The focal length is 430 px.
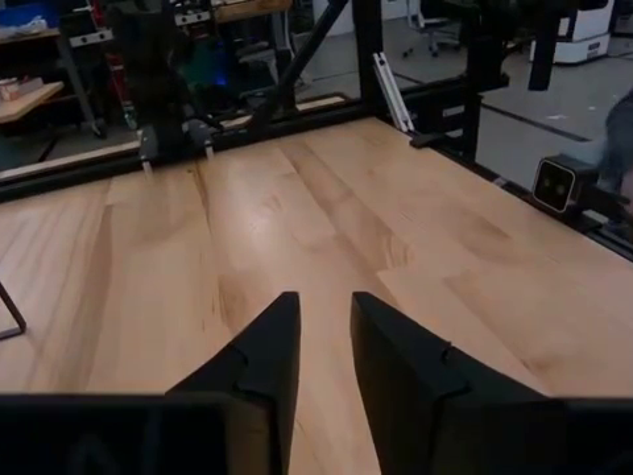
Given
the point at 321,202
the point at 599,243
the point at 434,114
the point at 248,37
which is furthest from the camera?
the point at 248,37

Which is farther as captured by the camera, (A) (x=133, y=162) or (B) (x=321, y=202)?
(A) (x=133, y=162)

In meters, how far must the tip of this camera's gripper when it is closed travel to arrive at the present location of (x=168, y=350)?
0.27

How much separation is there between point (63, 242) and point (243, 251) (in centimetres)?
25.0

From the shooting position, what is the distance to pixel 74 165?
2.400 feet

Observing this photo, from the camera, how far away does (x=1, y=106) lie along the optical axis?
205.3cm

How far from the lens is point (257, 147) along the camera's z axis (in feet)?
2.40

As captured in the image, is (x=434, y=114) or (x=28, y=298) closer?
(x=28, y=298)

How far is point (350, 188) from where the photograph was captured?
556 millimetres

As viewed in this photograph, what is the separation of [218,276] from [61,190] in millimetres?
425

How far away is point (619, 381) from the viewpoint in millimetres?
273

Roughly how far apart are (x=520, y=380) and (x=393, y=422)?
24.2 centimetres

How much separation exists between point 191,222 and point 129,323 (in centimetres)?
18.5

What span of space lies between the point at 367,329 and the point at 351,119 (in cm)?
74.9

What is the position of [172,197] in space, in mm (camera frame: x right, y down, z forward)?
(-206, -57, 599)

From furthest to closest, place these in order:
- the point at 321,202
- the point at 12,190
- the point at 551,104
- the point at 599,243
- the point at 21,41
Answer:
1. the point at 21,41
2. the point at 551,104
3. the point at 12,190
4. the point at 321,202
5. the point at 599,243

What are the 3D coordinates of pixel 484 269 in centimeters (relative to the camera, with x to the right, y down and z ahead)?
(14.8, 2.9, 38.5)

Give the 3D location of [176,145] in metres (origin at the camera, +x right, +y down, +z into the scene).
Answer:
(-0.239, -0.156, 0.716)

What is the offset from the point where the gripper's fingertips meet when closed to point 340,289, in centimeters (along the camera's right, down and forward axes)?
(1.7, 2.6, 27.2)

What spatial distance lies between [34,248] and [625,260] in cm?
63.0

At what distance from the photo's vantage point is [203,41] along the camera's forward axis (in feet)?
1.85

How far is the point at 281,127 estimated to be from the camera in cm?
76.1

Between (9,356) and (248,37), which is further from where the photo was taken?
(248,37)

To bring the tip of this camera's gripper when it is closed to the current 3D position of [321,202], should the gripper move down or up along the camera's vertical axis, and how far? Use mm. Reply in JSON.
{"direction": "up", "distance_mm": 63}

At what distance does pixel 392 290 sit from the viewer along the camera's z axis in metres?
0.37

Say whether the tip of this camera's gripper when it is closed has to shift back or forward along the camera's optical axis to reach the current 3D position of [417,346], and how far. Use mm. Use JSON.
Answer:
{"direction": "back", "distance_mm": 34}

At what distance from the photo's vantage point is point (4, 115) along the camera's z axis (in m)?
1.86
